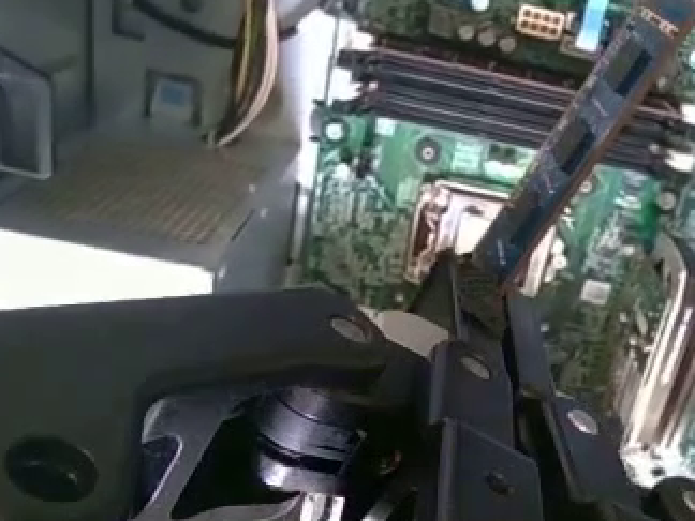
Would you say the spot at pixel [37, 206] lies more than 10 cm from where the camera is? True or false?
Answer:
true
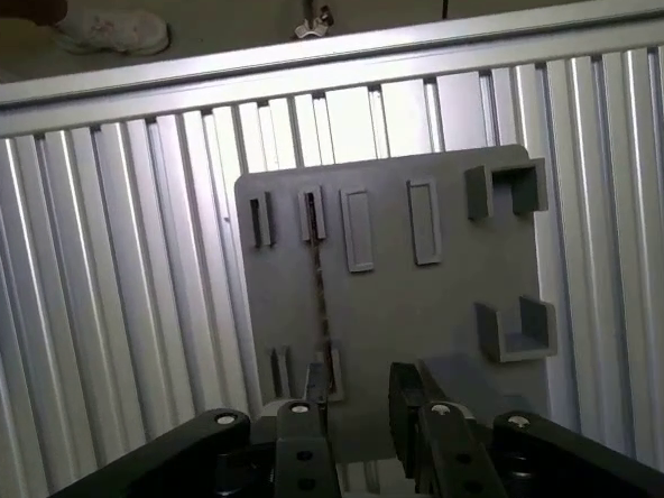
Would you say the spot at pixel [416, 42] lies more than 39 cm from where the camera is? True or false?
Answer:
false
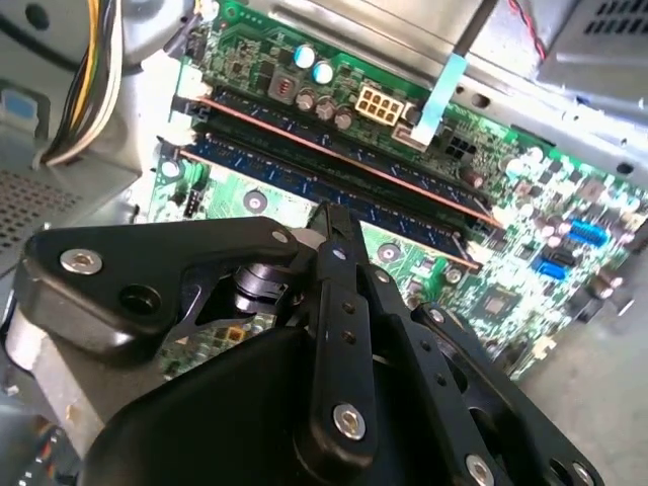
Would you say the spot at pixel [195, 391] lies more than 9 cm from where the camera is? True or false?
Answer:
false
